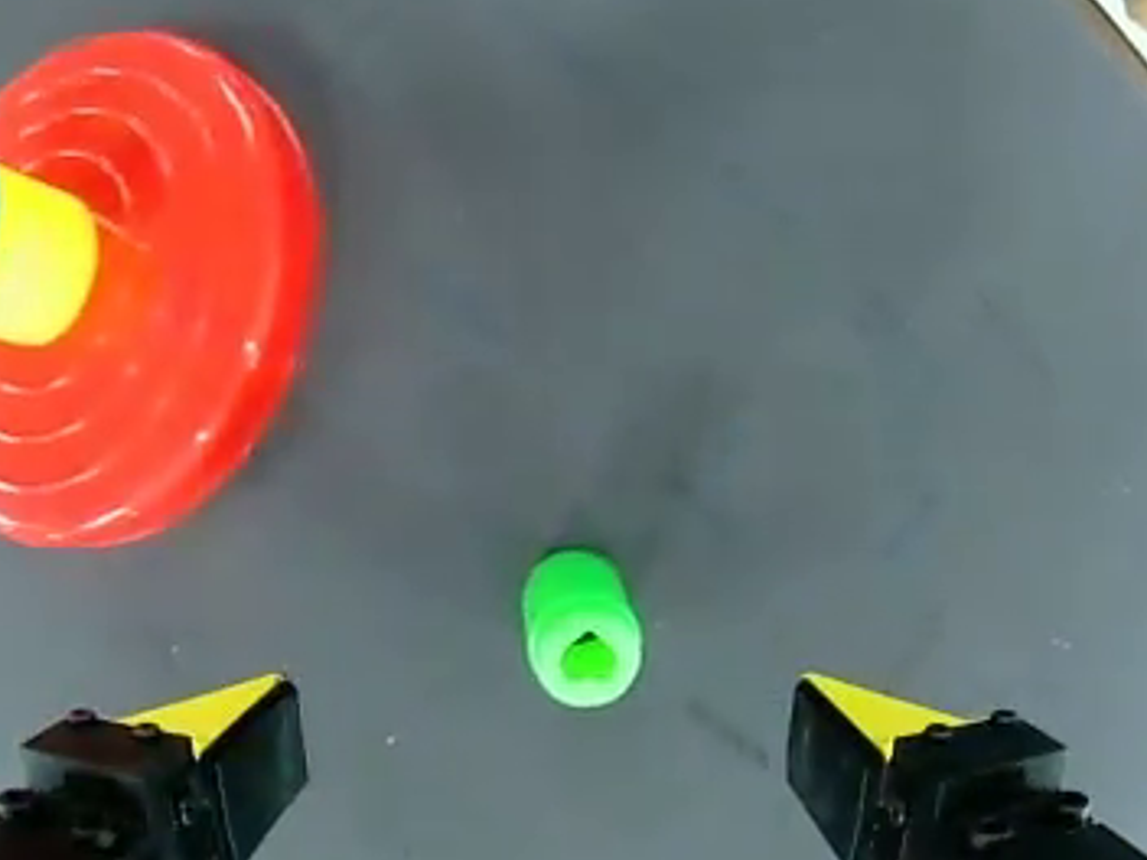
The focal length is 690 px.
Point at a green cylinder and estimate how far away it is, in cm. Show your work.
Pixel: (584, 627)
Endpoints: (526, 637), (635, 619)
Apparent size = sqrt((635 - 526)**2 + (637 - 619)**2) = 110 px
True size ~ 2.4 cm
Distance = focal length * true size / apparent size = 690 * 2.4 / 110 = 15.1 cm
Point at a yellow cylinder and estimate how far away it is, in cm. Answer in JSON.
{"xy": [37, 252], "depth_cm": 13.6}
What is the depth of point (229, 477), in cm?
19.0
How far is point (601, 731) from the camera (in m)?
0.197
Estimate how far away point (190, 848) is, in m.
0.069
